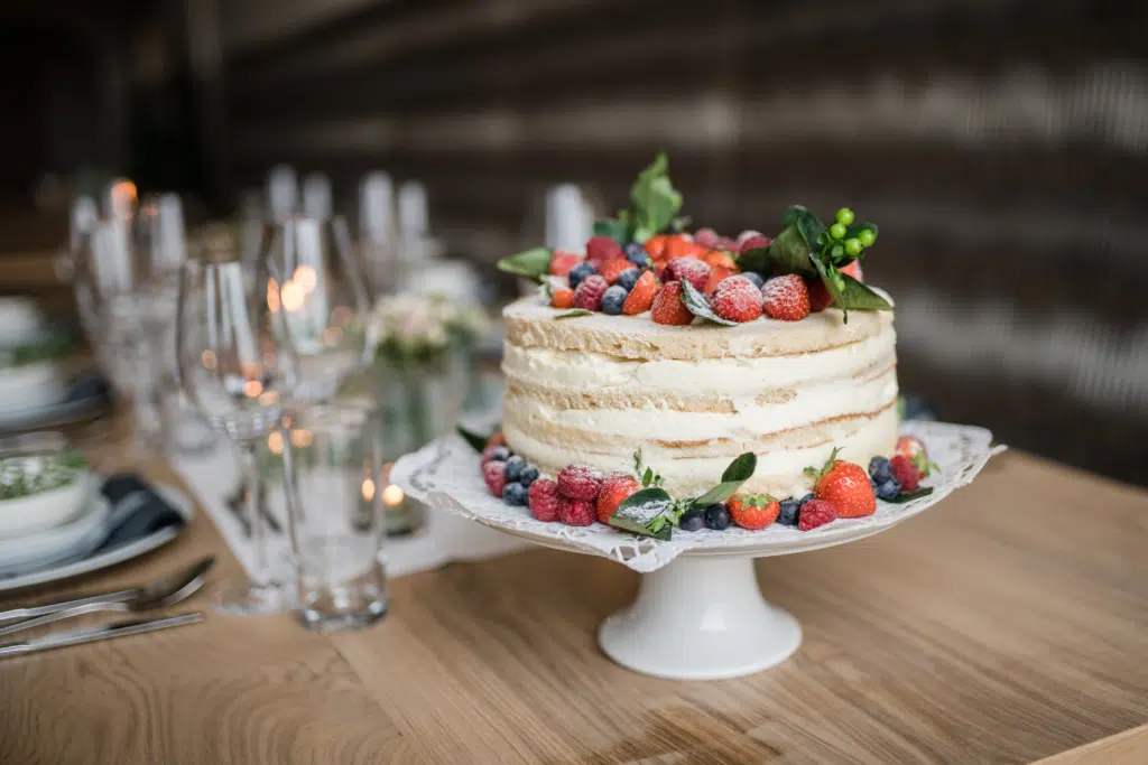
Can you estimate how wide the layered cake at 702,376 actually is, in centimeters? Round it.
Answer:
21 cm
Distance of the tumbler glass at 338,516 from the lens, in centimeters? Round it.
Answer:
98 cm
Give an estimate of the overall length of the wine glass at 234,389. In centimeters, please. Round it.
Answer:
21 cm
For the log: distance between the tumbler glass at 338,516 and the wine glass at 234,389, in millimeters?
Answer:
103 mm
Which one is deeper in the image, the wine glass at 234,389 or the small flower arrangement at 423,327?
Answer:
The small flower arrangement
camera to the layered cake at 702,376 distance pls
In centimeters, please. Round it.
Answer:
85 cm
